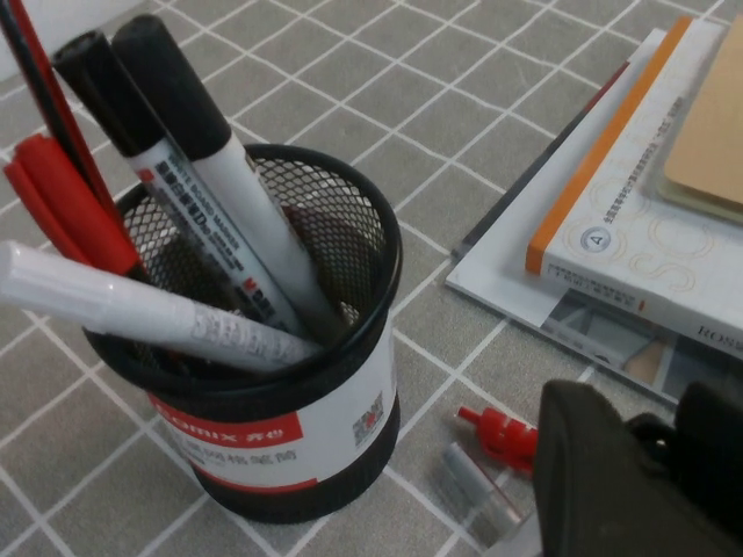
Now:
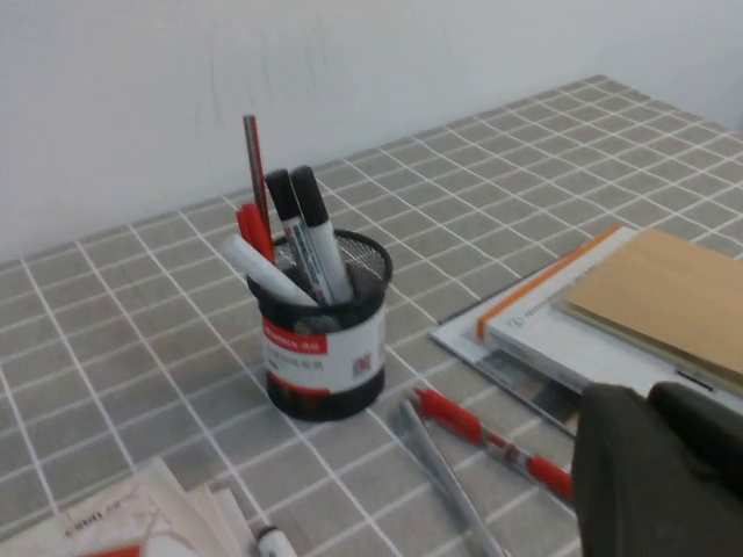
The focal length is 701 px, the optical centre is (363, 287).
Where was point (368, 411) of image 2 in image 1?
[389, 473]
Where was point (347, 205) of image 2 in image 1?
[238, 51]
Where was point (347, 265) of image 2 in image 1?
[290, 213]
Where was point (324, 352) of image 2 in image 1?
[297, 435]
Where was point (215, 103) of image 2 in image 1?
out of view
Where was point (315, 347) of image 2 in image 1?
[276, 434]
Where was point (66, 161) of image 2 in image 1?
out of view
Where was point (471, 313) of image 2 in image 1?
[502, 225]
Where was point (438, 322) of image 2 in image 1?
[451, 252]
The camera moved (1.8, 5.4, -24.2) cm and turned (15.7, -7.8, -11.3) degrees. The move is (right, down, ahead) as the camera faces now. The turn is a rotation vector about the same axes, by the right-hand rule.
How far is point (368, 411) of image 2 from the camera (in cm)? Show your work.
In image 1: (389, 473)
Lens distortion: small
Without the rotation = (389, 473) rotated by (-15.7, 7.8, 11.3) degrees = (432, 716)
Parallax in y = 716 − 411 = 305 px
Pixels from centre = 716 − 287 = 429 px
Depth = (focal length × move down − pixels from centre × move ahead) / parallax = (701 × 5.4 − 429 × (-24.2)) / 305 = (3785.4 − (-10381.8)) / 305 = 14167.2 / 305 = 46.4 cm
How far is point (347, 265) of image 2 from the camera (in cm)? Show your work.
In image 1: (290, 213)
Lens distortion: small
Without the rotation = (290, 213) rotated by (-15.7, 7.8, 11.3) degrees = (382, 402)
Parallax in y = 402 − 265 = 137 px
Pixels from centre = 402 − 287 = 115 px
Depth = (focal length × move down − pixels from centre × move ahead) / parallax = (701 × 5.4 − 115 × (-24.2)) / 137 = (3785.4 − (-2783)) / 137 = 6568.4 / 137 = 47.9 cm
